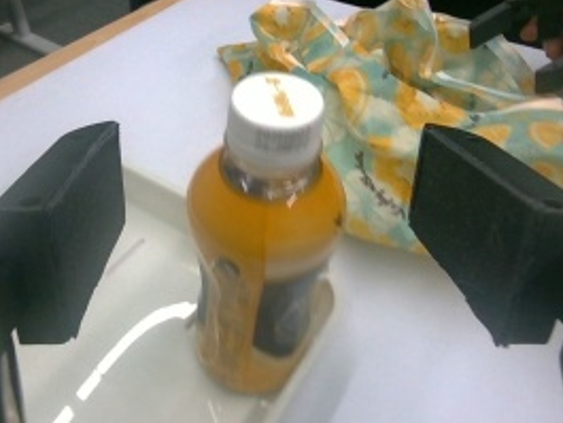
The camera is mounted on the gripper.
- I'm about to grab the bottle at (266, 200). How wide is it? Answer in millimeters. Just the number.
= 54
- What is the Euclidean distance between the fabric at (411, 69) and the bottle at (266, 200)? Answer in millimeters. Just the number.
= 320
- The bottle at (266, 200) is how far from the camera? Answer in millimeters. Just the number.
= 156
